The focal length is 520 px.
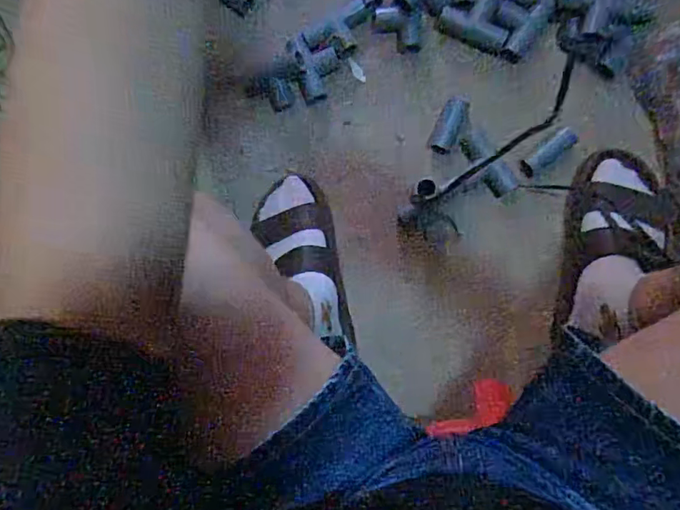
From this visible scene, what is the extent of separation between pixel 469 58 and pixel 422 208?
203 mm

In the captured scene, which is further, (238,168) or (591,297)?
(238,168)

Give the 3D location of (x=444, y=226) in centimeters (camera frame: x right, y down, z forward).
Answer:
(13.8, -3.7, 68.7)

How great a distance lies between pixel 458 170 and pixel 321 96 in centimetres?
21.2

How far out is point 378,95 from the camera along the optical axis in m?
0.710

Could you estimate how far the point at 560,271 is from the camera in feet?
2.116

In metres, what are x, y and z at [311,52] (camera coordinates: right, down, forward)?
(-0.039, -0.273, 0.697)

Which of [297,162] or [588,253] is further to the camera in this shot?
[297,162]

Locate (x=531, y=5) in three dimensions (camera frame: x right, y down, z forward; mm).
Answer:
(235, -306, 642)

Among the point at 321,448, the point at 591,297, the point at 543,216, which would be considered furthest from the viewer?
the point at 543,216

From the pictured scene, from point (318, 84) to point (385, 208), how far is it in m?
0.193

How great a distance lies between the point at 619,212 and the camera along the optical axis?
0.608 metres

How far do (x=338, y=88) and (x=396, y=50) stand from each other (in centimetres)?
9.1

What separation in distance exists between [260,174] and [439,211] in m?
0.242

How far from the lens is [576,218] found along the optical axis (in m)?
0.638

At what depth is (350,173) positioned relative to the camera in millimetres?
692

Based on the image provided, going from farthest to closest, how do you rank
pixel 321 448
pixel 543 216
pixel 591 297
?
pixel 543 216 > pixel 591 297 > pixel 321 448

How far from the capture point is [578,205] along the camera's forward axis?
0.638 m

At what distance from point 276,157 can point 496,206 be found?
0.294 m

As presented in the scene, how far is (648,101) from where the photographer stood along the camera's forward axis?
632 mm

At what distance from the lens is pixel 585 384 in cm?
36.2

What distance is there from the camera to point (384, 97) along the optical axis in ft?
2.327

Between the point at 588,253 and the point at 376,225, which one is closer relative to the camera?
the point at 588,253
